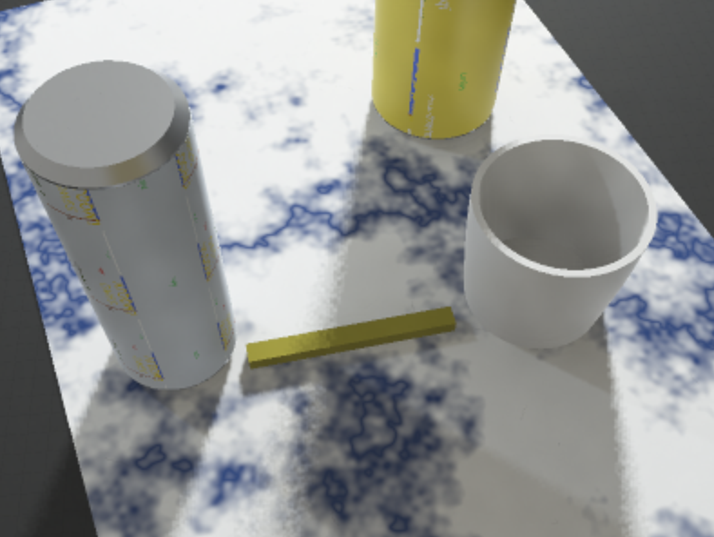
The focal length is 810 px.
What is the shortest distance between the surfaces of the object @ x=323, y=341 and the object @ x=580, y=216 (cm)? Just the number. 0.9
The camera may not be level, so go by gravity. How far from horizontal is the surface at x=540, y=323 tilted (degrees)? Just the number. 84
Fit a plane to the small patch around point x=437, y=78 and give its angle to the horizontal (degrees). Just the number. 90
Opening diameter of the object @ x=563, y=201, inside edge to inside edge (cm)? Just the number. 6.7
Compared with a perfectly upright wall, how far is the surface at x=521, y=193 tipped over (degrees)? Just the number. 5
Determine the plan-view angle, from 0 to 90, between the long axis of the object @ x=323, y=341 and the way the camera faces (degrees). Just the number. 76
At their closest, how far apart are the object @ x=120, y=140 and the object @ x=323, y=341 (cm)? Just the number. 0.5
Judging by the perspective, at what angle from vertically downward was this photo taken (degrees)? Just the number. 36
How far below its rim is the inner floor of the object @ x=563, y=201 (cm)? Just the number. 5.9
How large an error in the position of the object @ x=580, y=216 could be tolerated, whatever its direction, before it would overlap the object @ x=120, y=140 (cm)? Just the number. 10.0
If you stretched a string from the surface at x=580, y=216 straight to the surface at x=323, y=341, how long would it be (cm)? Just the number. 12.9
